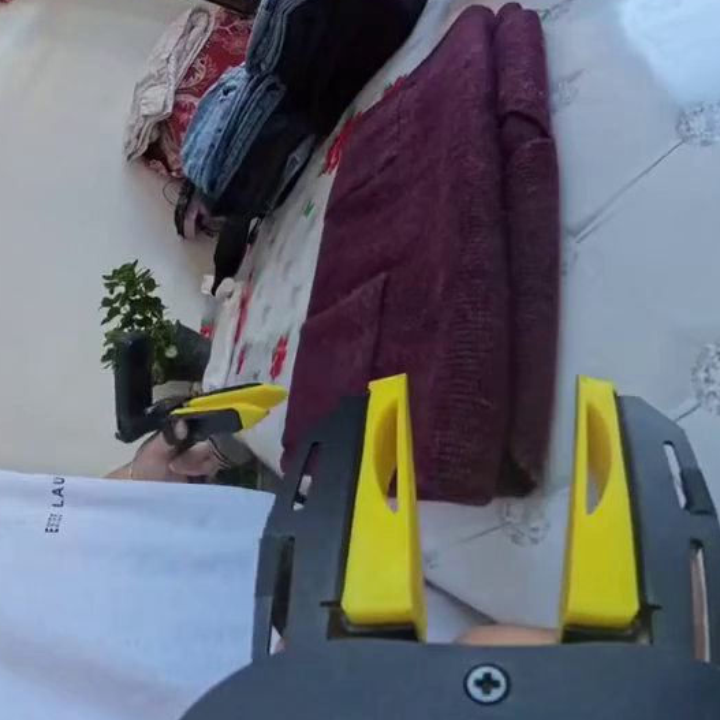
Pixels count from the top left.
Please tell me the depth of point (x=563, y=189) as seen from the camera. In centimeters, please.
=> 20.9
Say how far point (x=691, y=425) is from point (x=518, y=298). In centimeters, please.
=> 11.6
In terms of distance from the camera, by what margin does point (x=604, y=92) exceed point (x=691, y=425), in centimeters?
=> 7.1
